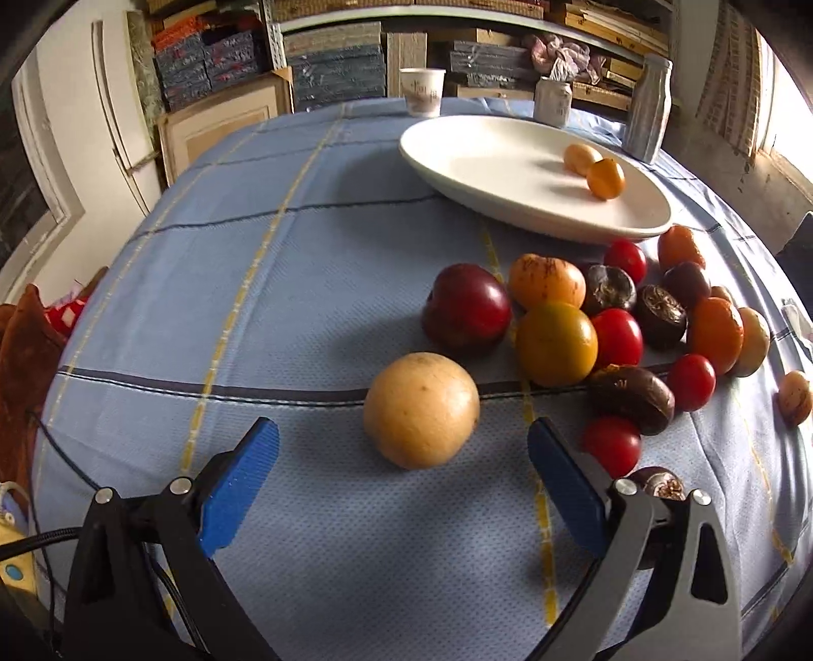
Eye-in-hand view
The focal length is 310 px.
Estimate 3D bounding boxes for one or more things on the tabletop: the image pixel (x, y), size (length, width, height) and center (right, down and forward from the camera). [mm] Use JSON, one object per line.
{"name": "pale yellow round fruit", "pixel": [419, 411], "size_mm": [38, 36, 31], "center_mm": [6, 33, 111]}

